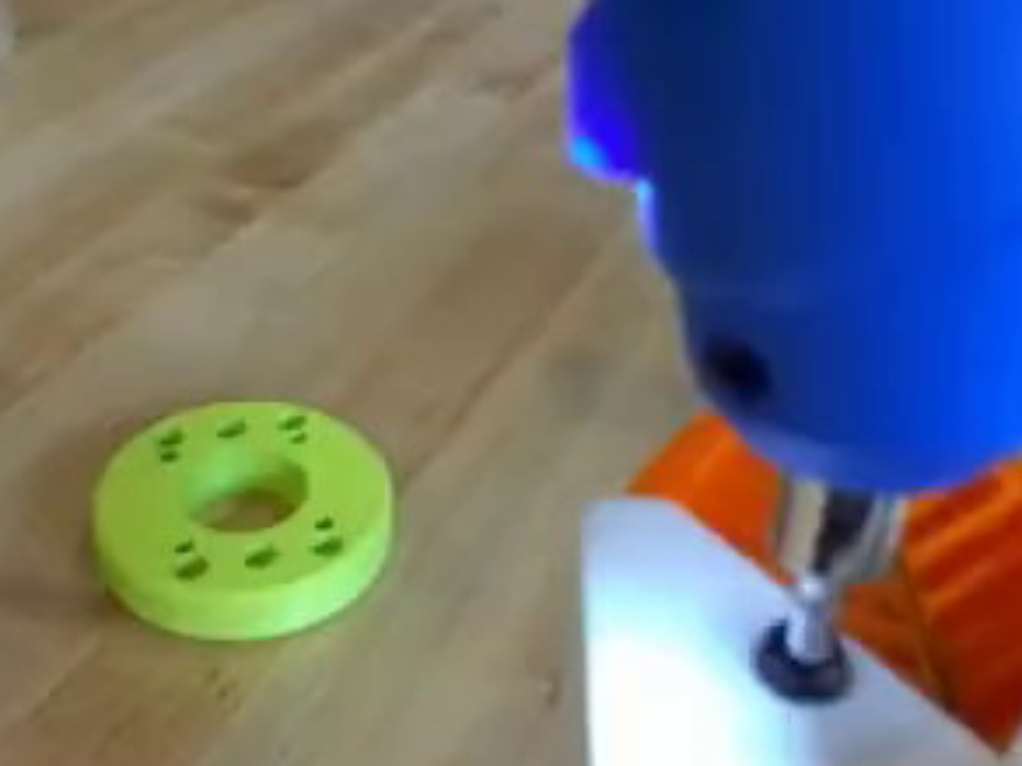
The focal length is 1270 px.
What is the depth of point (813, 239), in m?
0.109
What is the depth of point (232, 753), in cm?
34.6
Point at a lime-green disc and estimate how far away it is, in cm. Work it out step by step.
Location: (239, 508)
Edge pixels: (92, 521), (390, 521)
Apparent size = 390 − 92 = 298 px
Actual size ≈ 8.9 cm
Depth = focal length × actual size / apparent size = 1270 × 8.9 / 298 = 37.9 cm
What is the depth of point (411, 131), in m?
0.648
